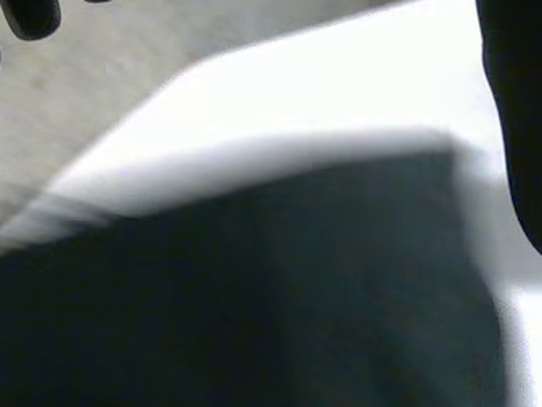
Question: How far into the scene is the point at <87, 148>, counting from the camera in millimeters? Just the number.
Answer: 804

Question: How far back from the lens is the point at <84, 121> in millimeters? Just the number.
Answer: 805

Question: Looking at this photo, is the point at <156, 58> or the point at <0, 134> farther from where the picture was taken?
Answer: point at <156, 58>

